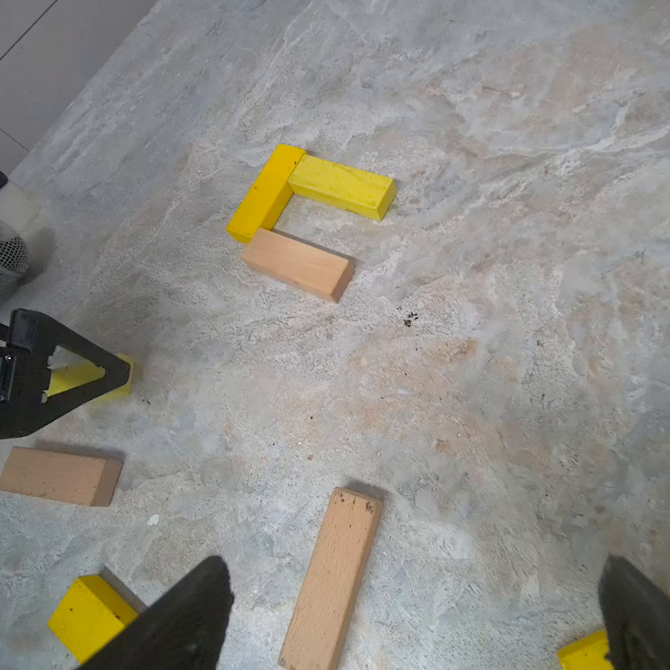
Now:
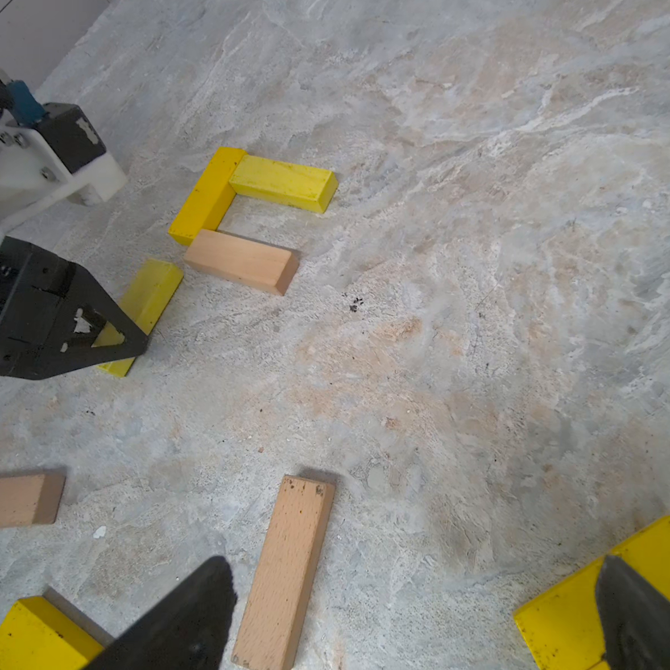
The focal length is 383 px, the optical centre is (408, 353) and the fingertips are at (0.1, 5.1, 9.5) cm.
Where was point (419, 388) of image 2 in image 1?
[471, 412]
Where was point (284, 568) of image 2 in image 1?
[332, 580]
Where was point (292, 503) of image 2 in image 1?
[342, 517]
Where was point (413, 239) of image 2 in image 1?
[472, 257]
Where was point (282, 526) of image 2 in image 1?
[332, 538]
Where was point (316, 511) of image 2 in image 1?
[365, 527]
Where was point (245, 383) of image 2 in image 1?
[297, 388]
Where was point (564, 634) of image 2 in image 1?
out of view
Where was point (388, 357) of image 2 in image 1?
[441, 377]
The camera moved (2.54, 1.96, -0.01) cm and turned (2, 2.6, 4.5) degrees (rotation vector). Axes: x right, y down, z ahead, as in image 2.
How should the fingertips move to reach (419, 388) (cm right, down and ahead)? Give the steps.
Match in image 1: (471, 412)
Lens distortion: small
Without the rotation = (471, 412) rotated by (-2, -2.6, -4.5) degrees = (459, 421)
Shift in x = 459 - 419 = 40 px
Pixels from centre = 459 - 408 = 51 px
Depth = (focal length · move right - pixels from centre · move ahead) / shift = (383 · 2.54 - 51 · (-0.01)) / 40 = (972.82 - (-0.51)) / 40 = 973.33 / 40 = 24.3 cm
Right of the camera = (x - centre x) · depth / focal length = (419 - 408) · 24.3 / 383 = 0.7 cm
Down from the camera = (y - centre y) · depth / focal length = (388 - 353) · 24.3 / 383 = 2.2 cm
From the fingertips = (right, down, depth) - fingertips = (0.7, 2.2, 24.3) - (0.1, 5.1, 9.5) = (0.6, -2.9, 14.8) cm
Between the fingers? no
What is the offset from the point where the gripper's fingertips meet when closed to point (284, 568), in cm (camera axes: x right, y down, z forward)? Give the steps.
Match in image 1: (332, 580)
Lens distortion: small
Without the rotation = (332, 580) rotated by (-2, -2.6, -4.5) degrees = (331, 607)
Shift in x = 331 - 284 = 47 px
Pixels from centre = 331 - 408 = -77 px
Depth = (focal length · move right - pixels from centre · move ahead) / shift = (383 · 2.54 - (-77) · (-0.01)) / 47 = (972.82 - 0.77) / 47 = 972.05 / 47 = 20.7 cm
Right of the camera ≈ -6.7 cm
Down from the camera ≈ 10.8 cm
From the fingertips = (right, down, depth) - fingertips = (-6.7, 10.8, 20.7) - (0.1, 5.1, 9.5) = (-6.8, 5.7, 11.2) cm
Between the fingers? no
